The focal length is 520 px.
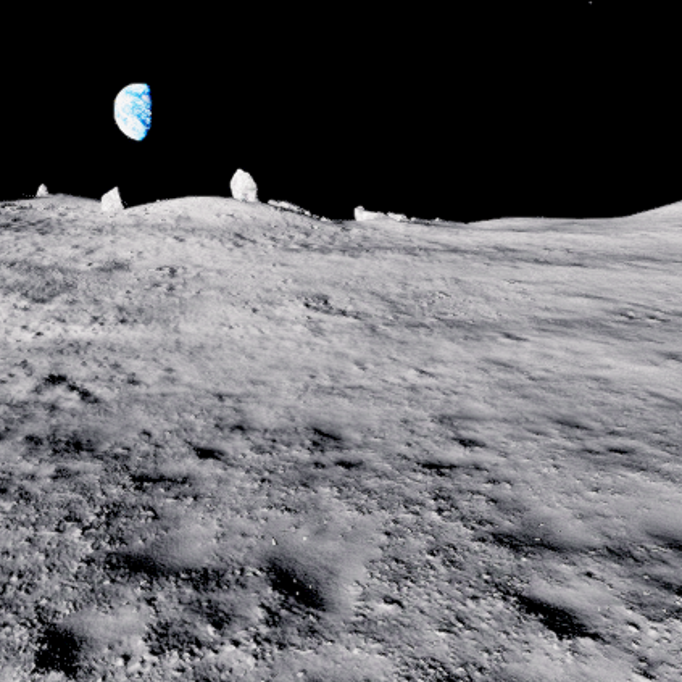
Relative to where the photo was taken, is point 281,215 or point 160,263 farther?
point 281,215

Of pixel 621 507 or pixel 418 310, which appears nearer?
pixel 621 507

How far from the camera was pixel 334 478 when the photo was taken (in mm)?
7058

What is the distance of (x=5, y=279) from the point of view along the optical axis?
1073 inches

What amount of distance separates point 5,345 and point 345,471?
14.3m

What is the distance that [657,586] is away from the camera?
13.9 ft

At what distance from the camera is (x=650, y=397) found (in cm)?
955

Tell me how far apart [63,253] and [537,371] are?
31076 mm

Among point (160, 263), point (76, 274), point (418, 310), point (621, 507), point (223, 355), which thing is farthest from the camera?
point (160, 263)

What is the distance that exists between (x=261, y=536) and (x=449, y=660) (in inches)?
105

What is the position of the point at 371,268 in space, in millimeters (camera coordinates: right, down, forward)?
(1747, -3668, 27456)

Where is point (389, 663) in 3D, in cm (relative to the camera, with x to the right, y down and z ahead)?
(37, 248, 370)

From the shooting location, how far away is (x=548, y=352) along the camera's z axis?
13.3 metres

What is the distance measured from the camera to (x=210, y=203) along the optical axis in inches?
2078

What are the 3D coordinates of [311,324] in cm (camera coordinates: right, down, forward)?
(-89, -47, 1790)

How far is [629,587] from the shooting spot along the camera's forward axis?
4.27 meters

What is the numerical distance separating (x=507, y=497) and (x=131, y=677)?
4.37 m

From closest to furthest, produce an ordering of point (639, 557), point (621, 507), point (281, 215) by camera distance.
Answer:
point (639, 557), point (621, 507), point (281, 215)

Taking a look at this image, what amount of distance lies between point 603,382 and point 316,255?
23.5m

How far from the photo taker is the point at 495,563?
481 centimetres

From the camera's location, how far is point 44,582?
5.15 meters

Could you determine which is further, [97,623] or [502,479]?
[502,479]

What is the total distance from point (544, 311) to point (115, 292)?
17897 millimetres
